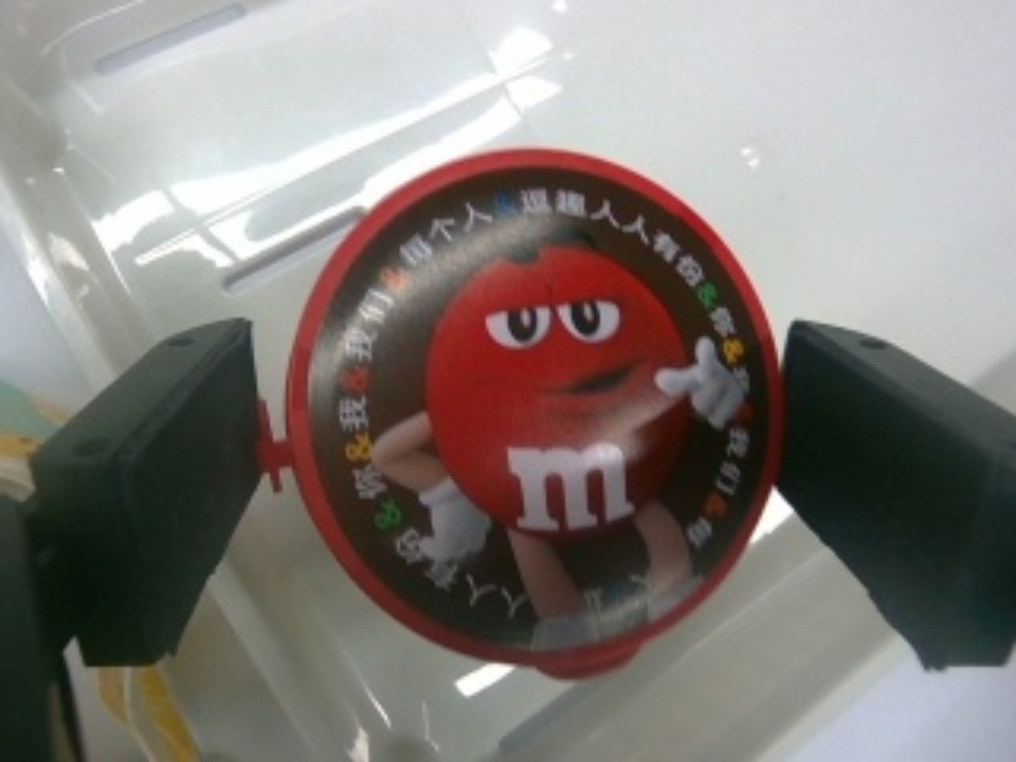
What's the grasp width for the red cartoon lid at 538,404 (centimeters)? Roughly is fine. 6 centimeters
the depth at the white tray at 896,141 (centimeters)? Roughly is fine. 19 centimeters
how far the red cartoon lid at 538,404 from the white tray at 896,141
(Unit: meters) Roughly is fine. 0.18 meters
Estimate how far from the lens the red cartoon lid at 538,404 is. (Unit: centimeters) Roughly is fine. 8 centimeters
